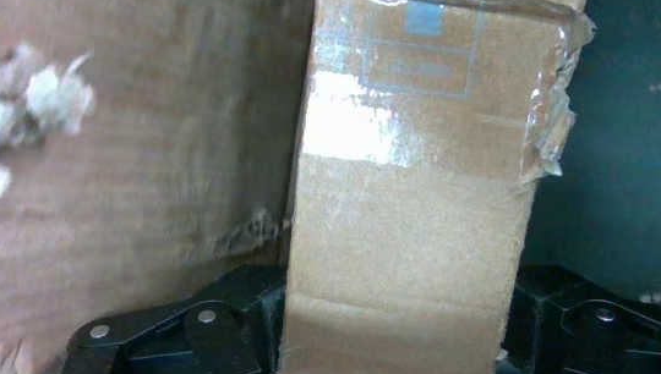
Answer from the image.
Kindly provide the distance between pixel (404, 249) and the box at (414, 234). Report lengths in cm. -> 0.4cm
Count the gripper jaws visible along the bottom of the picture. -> There are two gripper jaws.
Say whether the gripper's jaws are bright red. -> No, they're black.
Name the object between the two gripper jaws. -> A cardboard box.
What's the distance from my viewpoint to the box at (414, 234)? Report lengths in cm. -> 12.2cm
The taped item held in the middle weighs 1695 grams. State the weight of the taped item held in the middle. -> It weighs 1695 grams.
